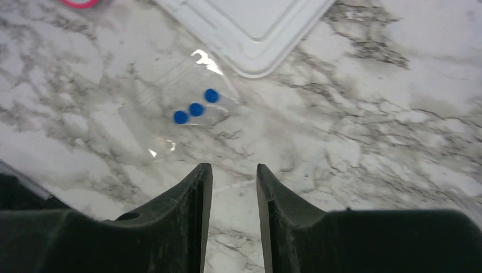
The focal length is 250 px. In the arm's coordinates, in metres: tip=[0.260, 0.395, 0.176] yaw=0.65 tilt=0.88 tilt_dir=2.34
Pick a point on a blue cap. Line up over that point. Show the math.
Blue cap: at (211, 95)
Where the gripper would land: (256, 153)
Offset right in the image ≈ -0.053 m
Offset up in the image ≈ 0.071 m
Image right, in the arm's axes = (cos(yaw), sin(yaw)) = (cos(0.65), sin(0.65)) = (0.796, 0.605)
Image up, in the arm's axes = (-sin(yaw), cos(yaw)) = (-0.605, 0.796)
Move = offset right × image right + offset up × image up = -0.053 × (0.796, 0.605) + 0.071 × (-0.605, 0.796) = (-0.085, 0.024) m
Target = tip + move = (0.260, 0.395) + (-0.085, 0.024) = (0.175, 0.419) m
Distance to move = √((-0.085)² + 0.024²) = 0.088 m
Lined up to begin with (within 0.02 m)? 0.088 ≥ 0.02, so no
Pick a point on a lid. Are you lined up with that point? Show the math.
Lid: at (252, 30)
Where the gripper would land: (256, 153)
Offset right in the image ≈ -0.002 m
Offset up in the image ≈ 0.144 m
Image right, in the arm's axes = (cos(yaw), sin(yaw)) = (cos(0.65), sin(0.65)) = (0.796, 0.605)
Image up, in the arm's axes = (-sin(yaw), cos(yaw)) = (-0.605, 0.796)
Move = offset right × image right + offset up × image up = -0.002 × (0.796, 0.605) + 0.144 × (-0.605, 0.796) = (-0.089, 0.113) m
Target = tip + move = (0.260, 0.395) + (-0.089, 0.113) = (0.171, 0.508) m
Distance to move = √((-0.089)² + 0.113²) = 0.144 m
Lined up (within 0.02 m)? 0.144 ≥ 0.02, so no
